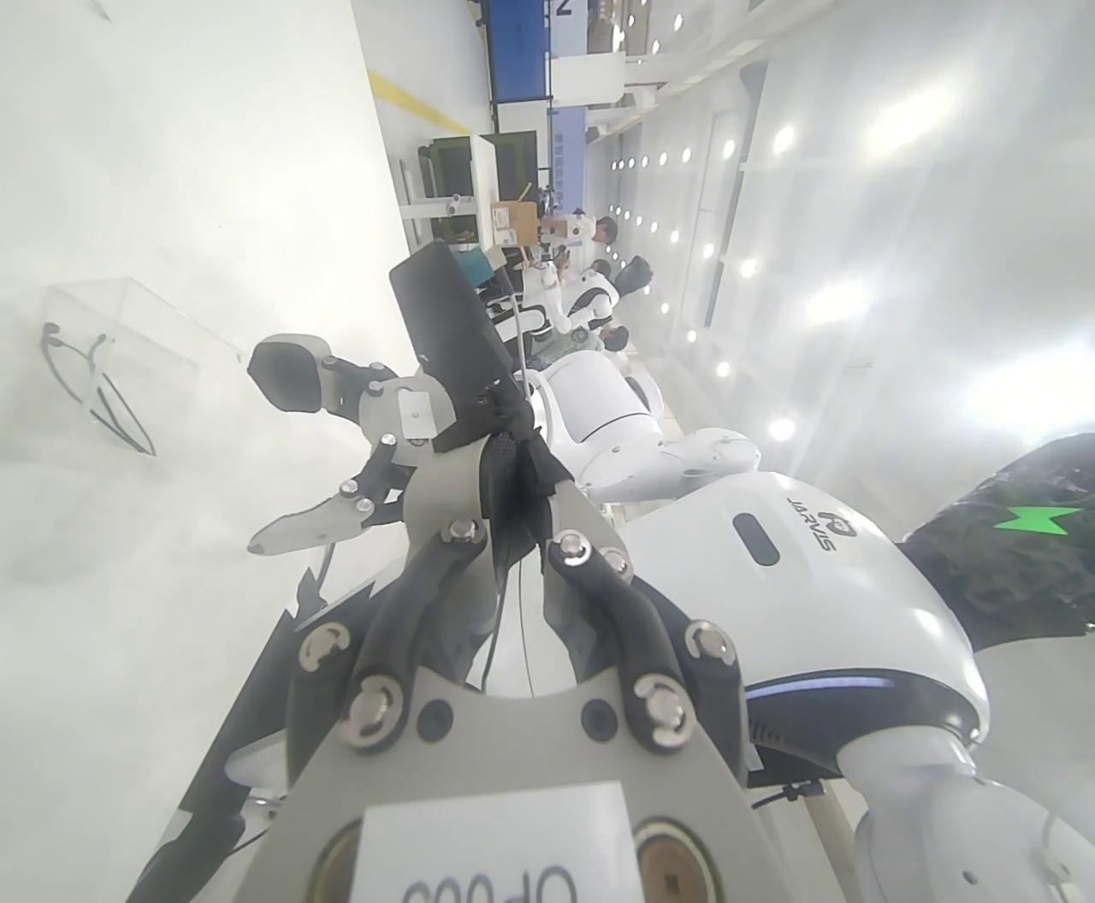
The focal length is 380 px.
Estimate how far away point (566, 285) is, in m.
2.449
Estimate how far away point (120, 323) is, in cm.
23.6
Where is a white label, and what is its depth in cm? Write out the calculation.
Position in the image: (560, 845)
Endpoints: (360, 842), (632, 842)
Size in pixels = 632 - 360 = 272 px
Actual size: about 3.3 cm
Distance from the camera = focal length * actual size / size in pixels = 380 * 3.3 / 272 = 4.6 cm
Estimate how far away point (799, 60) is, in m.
4.031
